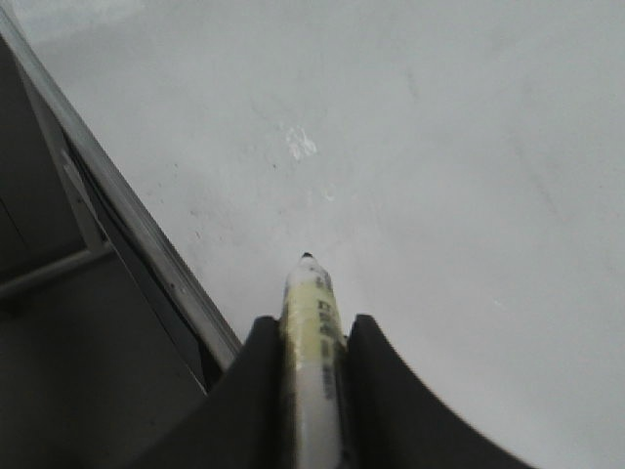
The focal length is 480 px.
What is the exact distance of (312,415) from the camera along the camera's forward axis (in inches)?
3.52

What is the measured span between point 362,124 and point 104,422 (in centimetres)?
107.5

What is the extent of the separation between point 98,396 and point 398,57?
1.123 meters

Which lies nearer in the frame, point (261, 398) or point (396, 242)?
point (261, 398)

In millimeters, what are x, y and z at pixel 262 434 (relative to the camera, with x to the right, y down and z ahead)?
(-8, 30, 69)

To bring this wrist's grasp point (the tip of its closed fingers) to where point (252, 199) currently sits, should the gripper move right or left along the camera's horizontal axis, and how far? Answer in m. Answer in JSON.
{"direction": "left", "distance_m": 0.043}

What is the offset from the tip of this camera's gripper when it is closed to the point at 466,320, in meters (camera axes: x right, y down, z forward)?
(0.074, 0.016, 0.122)

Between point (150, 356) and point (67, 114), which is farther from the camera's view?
point (150, 356)

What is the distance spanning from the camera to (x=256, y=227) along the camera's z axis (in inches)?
12.14

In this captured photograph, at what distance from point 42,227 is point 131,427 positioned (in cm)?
50.4

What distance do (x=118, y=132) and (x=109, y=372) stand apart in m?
0.939

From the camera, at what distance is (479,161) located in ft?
0.810

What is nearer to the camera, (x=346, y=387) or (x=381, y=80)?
(x=346, y=387)

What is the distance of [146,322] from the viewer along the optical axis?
4.032 feet

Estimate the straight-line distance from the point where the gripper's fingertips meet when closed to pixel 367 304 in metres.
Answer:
0.151

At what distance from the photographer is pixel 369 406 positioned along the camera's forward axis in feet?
0.255

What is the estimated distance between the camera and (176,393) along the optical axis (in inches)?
44.78

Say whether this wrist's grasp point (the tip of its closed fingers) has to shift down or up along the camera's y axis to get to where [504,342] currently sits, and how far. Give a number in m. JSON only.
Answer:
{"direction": "down", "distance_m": 0.025}

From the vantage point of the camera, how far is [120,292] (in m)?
1.271

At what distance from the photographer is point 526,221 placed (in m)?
0.232

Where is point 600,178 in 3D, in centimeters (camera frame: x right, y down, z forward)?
(12.9, -2.1, 22.0)

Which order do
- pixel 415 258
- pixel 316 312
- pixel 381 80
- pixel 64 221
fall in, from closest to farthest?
pixel 316 312, pixel 415 258, pixel 381 80, pixel 64 221

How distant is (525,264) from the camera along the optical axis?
0.230m

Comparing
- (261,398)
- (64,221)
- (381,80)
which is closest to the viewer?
(261,398)

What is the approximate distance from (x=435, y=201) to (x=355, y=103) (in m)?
0.079

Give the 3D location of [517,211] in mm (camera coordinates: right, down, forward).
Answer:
(98, -6, 235)

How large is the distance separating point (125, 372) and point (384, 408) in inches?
48.16
